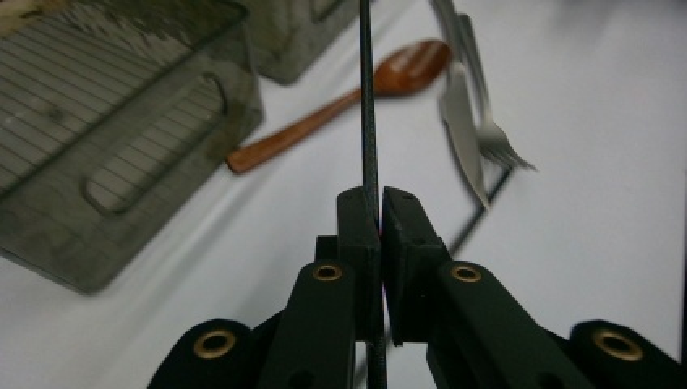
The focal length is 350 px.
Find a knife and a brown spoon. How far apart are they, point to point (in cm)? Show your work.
Knife: pixel (454, 102), depth ≈ 25.5 cm
Brown spoon: pixel (410, 68), depth ≈ 25.1 cm
Offset in the image plane ≈ 4.0 cm
Depth offset = 25.5 - 25.1 = 0.4 cm
Distance = √(offset in the image plane² + depth offset²) = √(4.0² + 0.4²) = 4.0 cm
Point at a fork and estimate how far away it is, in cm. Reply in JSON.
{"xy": [496, 149], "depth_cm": 23.4}
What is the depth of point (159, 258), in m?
0.197
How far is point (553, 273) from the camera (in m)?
0.196
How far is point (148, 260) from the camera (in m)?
0.196
